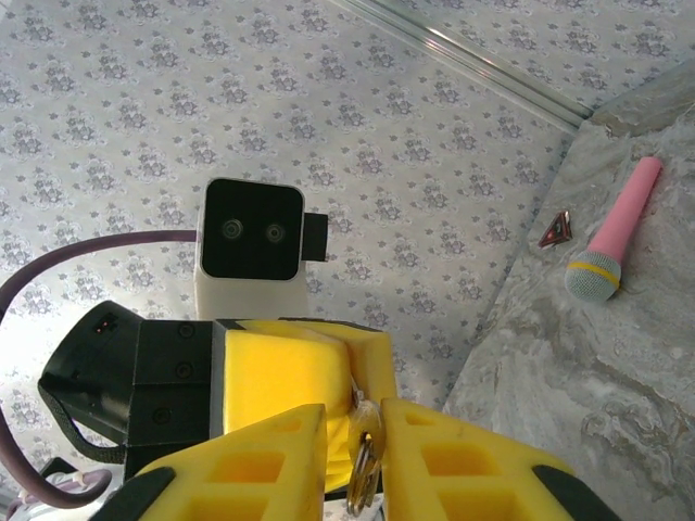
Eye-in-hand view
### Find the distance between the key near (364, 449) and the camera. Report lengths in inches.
It's roughly 3.4 inches from the lens.

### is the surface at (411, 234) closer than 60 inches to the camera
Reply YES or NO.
YES.

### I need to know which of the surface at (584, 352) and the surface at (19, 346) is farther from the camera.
The surface at (19, 346) is farther.

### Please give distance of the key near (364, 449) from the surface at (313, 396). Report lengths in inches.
It's about 0.7 inches.

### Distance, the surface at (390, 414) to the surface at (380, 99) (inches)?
Close to 28.4 inches.

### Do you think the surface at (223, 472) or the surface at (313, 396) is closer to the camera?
Looks like the surface at (223, 472).

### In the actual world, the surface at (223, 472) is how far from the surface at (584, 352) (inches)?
It's about 18.4 inches.

